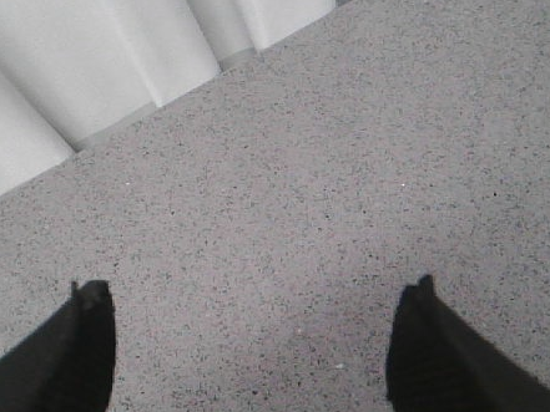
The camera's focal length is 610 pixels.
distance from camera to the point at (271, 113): 54.3 cm
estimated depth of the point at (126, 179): 53.8 cm
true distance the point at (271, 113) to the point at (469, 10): 20.5 cm
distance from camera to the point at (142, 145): 55.3 cm
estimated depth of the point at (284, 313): 45.6 cm
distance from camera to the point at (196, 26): 51.8 cm
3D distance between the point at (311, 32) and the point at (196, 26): 11.9 cm
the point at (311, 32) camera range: 57.9 cm
